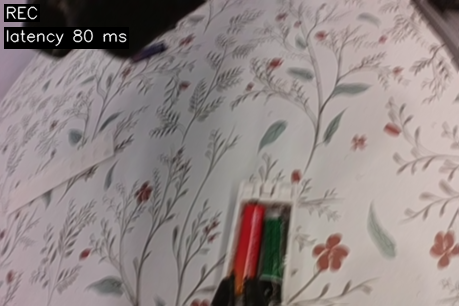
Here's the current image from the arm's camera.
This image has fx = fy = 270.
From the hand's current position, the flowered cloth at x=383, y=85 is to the right.
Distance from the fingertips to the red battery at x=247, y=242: 2.3 cm.
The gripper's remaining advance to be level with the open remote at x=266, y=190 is 4.3 cm.
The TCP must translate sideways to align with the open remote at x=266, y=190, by 1.3 cm right.
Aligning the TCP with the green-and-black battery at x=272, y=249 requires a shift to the right.
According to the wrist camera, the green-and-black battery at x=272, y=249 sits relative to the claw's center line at 0.4 cm up.
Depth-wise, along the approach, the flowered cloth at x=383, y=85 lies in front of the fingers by 11.5 cm.
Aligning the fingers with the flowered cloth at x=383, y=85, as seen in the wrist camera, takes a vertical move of 5.7 cm up.
